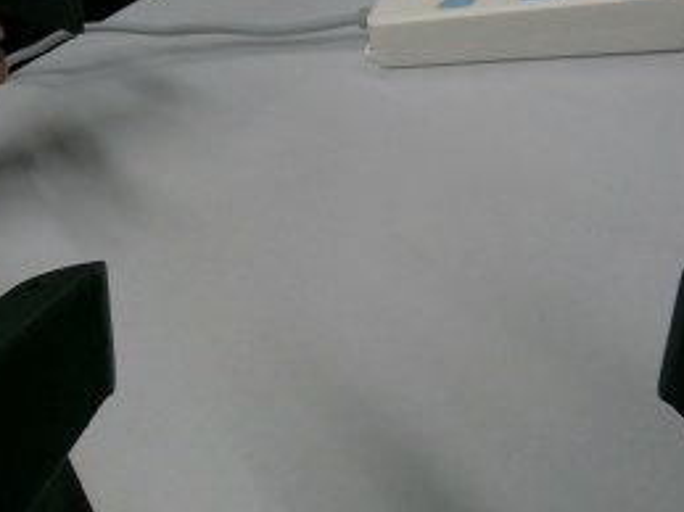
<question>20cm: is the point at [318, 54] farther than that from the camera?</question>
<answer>Yes.</answer>
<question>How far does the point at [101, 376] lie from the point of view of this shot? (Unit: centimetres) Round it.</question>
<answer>Maybe 9cm.</answer>
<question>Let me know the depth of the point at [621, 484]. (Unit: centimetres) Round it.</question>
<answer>Estimated at 16cm.</answer>
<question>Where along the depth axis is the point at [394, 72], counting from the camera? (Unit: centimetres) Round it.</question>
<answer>Maybe 32cm.</answer>
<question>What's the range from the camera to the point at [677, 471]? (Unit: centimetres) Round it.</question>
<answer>I'd estimate 15cm.</answer>
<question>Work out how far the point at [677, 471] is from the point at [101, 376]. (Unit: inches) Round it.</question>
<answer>It comes to 6in.</answer>
